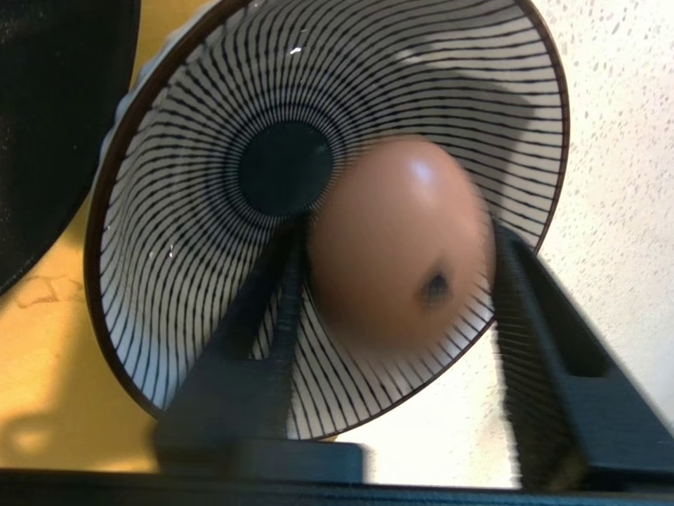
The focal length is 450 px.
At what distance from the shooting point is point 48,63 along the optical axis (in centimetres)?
8.5

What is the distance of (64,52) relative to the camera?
3.37 inches

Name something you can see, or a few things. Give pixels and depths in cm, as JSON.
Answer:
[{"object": "striped bowl", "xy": [199, 295], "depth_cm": 11.8}]

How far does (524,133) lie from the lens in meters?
0.113

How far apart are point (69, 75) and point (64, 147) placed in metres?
0.015

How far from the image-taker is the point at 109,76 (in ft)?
0.298

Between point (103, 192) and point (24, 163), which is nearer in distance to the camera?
point (103, 192)

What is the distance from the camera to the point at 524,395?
82mm

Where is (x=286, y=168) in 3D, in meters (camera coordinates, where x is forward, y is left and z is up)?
(0.133, 0.015, 0.025)

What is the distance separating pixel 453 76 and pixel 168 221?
7.8 centimetres

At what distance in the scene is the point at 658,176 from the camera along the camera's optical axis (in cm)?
27.2

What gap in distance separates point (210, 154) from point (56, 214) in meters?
0.037

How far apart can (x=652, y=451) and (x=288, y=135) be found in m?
0.107

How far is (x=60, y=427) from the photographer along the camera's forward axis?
0.152 metres

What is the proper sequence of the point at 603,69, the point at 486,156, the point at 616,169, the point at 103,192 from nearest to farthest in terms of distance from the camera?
the point at 103,192 < the point at 486,156 < the point at 603,69 < the point at 616,169

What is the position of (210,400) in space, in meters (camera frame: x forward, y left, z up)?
(0.071, 0.020, -0.023)

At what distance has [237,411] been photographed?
0.070 metres

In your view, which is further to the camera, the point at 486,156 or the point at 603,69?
the point at 603,69
